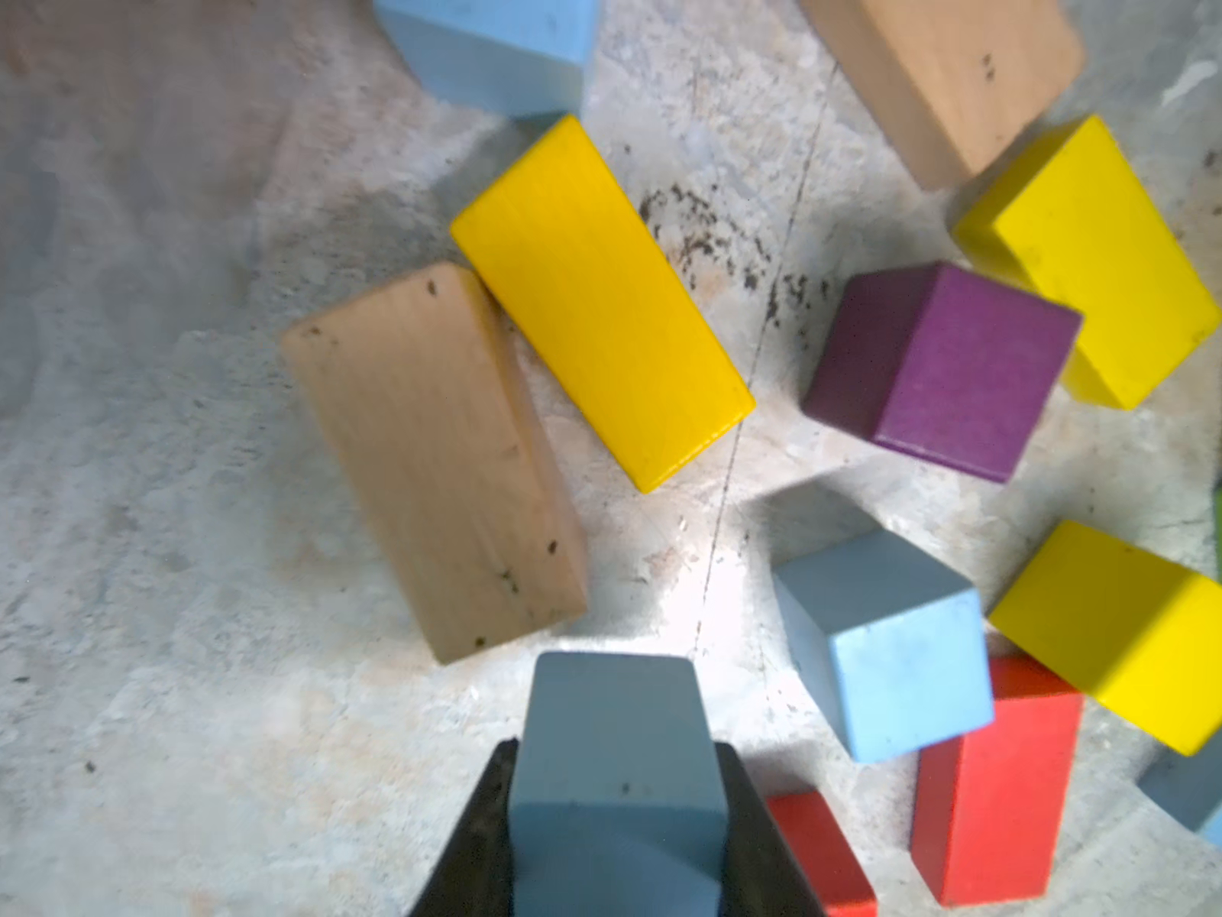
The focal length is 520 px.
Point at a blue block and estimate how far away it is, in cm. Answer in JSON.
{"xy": [619, 810], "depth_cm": 7.2}
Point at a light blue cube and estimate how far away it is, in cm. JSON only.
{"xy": [502, 55], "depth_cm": 7.5}
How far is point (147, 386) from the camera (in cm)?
10.7
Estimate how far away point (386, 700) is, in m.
0.129
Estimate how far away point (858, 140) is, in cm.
10.4
